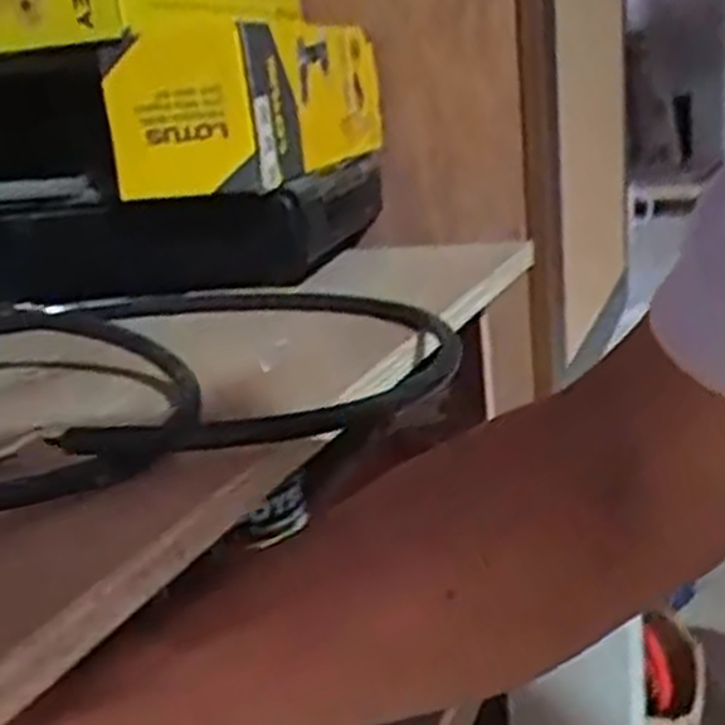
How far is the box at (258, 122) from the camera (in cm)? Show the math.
Endpoints: (105, 113), (380, 95)
Actual size ≈ 20.7 cm
Size in pixels = √((380 - 105)² + (113 - 95)²) = 276 px
Focal length ≈ 1000 px
Distance from the camera = focal length · actual size / size in pixels = 1000 · 20.7 / 276 = 75.0 cm
